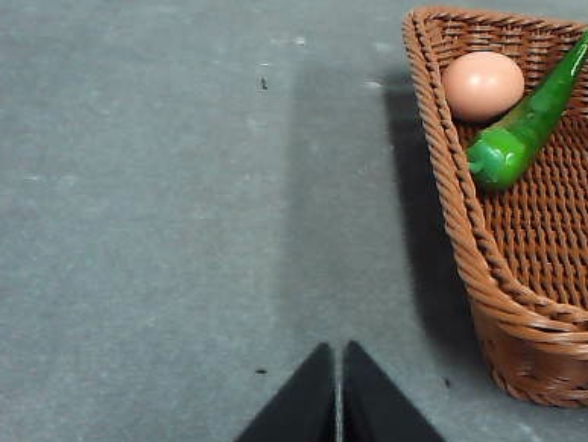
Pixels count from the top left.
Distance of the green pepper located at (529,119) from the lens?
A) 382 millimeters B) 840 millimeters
A

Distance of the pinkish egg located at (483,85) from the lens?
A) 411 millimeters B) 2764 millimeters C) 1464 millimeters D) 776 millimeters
A

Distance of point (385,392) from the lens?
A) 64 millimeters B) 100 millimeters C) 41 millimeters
B

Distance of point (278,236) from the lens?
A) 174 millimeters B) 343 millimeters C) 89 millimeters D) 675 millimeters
B

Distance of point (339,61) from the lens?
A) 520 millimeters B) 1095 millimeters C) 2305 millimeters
A

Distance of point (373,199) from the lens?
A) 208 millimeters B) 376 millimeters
B

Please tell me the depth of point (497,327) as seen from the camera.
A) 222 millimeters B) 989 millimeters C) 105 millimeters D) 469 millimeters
A

